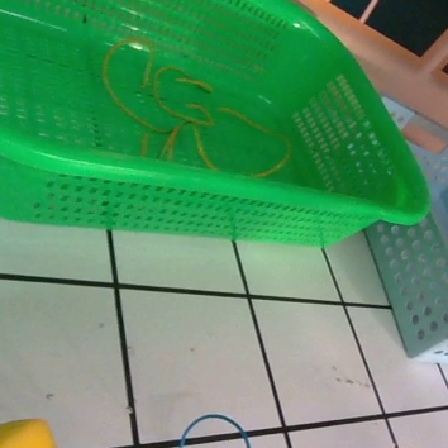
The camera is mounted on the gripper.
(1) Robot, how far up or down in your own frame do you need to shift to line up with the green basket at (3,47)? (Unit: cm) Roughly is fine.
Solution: That's 5 cm up, gripper frame.
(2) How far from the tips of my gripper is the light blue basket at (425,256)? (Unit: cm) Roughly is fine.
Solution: 37 cm in a straight line.
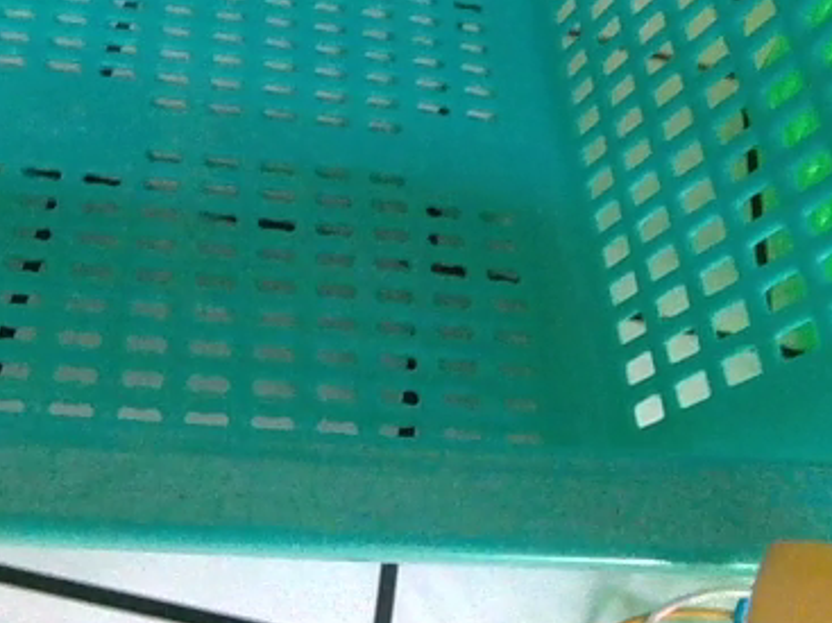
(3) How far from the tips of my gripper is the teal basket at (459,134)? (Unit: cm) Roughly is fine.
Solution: 19 cm in a straight line.
